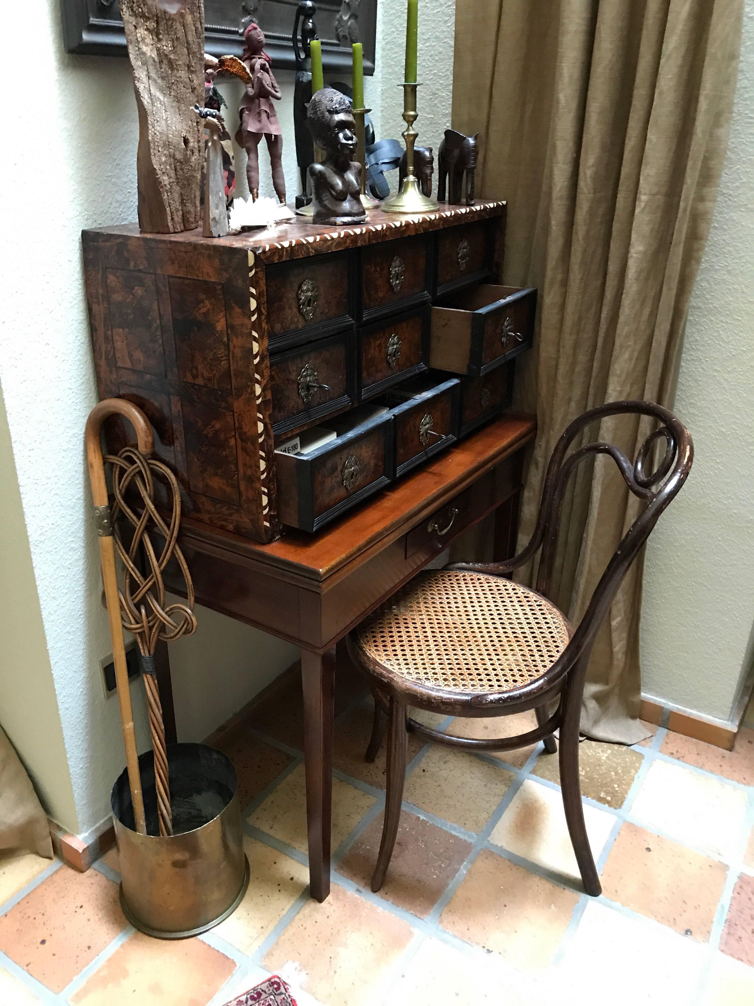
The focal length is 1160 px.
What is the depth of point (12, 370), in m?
1.567
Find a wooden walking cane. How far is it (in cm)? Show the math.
Position in the image: (113, 573)
Edge pixels: (107, 398), (140, 833)
Size in the image = sqrt((140 - 107)^2 + (833 - 398)^2) = 436 px
Physical size ≈ 63.0 cm
Depth = focal length * physical size / size in the image = 1160 * 63.0 / 436 = 167.6 cm
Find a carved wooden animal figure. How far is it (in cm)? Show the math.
Position in the image: (456, 166)
Edge pixels: (454, 202), (457, 131)
Size in the image = sqrt((457 - 454)^2 + (202 - 131)^2) = 71 px
Physical size ≈ 11.7 cm
Depth = focal length * physical size / size in the image = 1160 * 11.7 / 71 = 191.2 cm
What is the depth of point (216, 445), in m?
1.592
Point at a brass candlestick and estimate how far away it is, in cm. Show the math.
Position in the image: (410, 182)
Edge pixels: (409, 83), (409, 212)
Size in the image = 212 - 83 = 129 px
Physical size ≈ 20.4 cm
Depth = focal length * physical size / size in the image = 1160 * 20.4 / 129 = 183.4 cm
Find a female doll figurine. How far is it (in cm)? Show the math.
Position in the image: (259, 114)
Edge pixels: (253, 21), (284, 202)
Size in the image = sqrt((284 - 253)^2 + (202 - 21)^2) = 184 px
Physical size ≈ 27.5 cm
Depth = focal length * physical size / size in the image = 1160 * 27.5 / 184 = 173.4 cm
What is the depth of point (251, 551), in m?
1.603
